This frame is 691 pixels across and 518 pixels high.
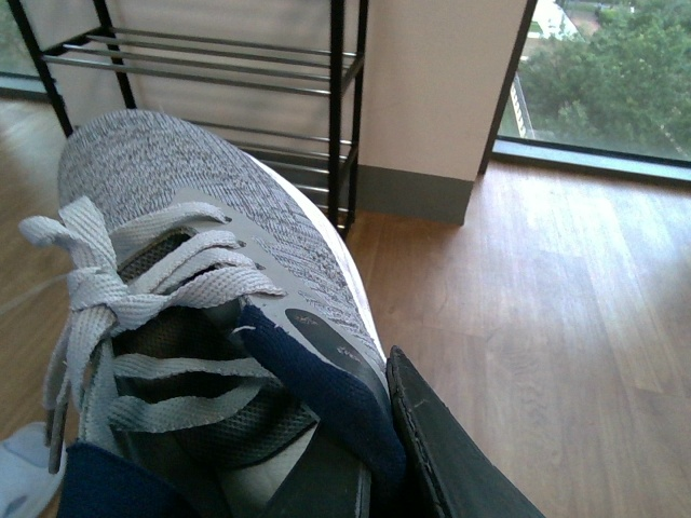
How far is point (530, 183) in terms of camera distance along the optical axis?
1207mm

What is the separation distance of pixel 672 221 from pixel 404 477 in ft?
4.41

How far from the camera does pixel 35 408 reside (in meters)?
0.63

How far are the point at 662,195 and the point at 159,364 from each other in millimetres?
1477

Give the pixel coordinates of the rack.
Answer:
(216, 65)

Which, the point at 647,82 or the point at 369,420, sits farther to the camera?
the point at 647,82

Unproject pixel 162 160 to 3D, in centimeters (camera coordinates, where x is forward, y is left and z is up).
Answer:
(16.1, 6.9, 3.9)

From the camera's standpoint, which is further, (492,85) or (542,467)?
(492,85)

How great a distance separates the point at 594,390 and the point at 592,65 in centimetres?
91.0

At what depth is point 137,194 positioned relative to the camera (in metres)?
0.15

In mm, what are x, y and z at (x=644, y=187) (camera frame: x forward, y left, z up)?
(1251, -876, 226)

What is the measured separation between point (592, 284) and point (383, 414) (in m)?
0.97

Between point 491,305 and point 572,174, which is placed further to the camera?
point 572,174

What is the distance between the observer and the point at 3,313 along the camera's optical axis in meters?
0.77

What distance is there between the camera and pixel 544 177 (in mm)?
1248

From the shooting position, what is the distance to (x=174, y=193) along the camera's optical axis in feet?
0.48

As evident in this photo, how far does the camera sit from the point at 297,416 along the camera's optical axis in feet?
0.35

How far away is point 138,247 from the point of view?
12.4 centimetres
